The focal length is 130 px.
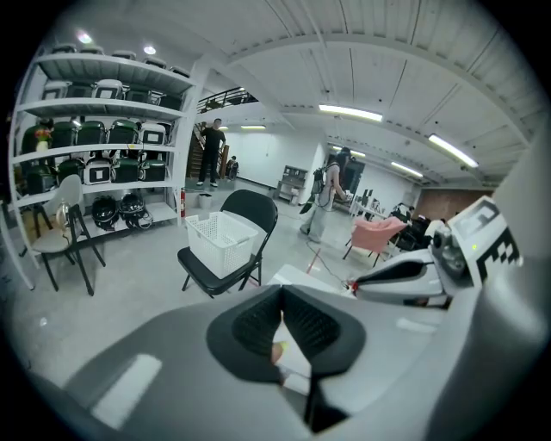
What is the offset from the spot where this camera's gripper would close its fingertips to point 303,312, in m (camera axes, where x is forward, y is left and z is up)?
(-0.032, -0.008, -0.011)

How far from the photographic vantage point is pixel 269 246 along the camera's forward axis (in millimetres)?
1726

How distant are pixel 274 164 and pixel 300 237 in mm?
3583

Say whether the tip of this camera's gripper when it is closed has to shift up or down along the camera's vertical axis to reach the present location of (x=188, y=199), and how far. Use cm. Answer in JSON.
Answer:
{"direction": "up", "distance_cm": 42.4}

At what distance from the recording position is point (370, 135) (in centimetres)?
304.0

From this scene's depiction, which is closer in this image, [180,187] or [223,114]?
[180,187]

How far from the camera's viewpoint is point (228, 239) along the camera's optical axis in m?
0.822

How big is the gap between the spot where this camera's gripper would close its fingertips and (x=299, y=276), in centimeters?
66.7

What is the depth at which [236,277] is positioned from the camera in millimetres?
628

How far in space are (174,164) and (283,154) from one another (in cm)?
387.9

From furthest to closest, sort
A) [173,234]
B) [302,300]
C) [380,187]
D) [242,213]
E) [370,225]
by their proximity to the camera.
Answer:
[380,187] > [370,225] > [173,234] > [242,213] > [302,300]

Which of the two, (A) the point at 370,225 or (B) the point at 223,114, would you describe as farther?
(B) the point at 223,114

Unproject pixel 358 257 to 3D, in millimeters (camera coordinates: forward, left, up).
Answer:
(2018, -1374, -660)

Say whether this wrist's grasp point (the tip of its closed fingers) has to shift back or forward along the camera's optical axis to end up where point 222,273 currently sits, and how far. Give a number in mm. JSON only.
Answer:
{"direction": "forward", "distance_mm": 455}

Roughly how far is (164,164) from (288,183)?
3.625 metres

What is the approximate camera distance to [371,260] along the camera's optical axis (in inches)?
78.41

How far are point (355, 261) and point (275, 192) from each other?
352.5 cm

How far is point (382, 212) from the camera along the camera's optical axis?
9.413ft

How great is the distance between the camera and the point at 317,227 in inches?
85.02

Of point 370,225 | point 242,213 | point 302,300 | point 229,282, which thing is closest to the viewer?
point 302,300

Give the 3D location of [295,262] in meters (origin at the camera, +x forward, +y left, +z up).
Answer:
(1.536, -0.195, -0.526)

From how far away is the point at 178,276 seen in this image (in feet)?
2.881

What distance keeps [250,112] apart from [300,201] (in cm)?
369.6

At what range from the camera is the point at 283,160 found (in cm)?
460.8

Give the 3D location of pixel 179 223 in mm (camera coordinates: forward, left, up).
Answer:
(1534, 1386, -57)

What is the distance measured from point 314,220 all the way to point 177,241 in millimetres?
2000
